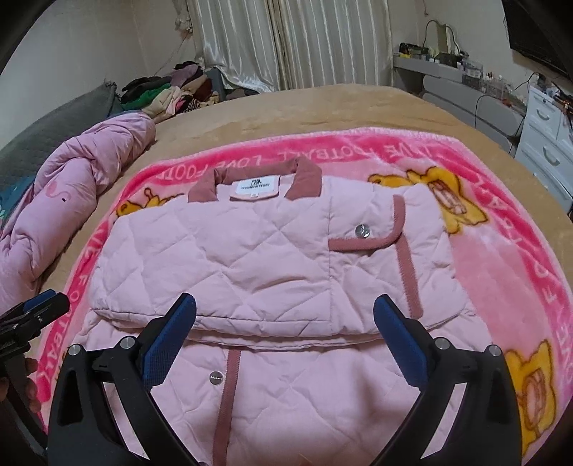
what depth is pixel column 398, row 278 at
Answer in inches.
6.3 in

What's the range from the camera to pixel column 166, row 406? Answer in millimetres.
144 mm

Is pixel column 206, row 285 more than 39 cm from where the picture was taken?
no

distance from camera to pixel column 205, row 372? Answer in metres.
0.175 m

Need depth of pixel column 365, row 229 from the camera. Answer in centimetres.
19.9 cm

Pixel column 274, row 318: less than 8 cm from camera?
no

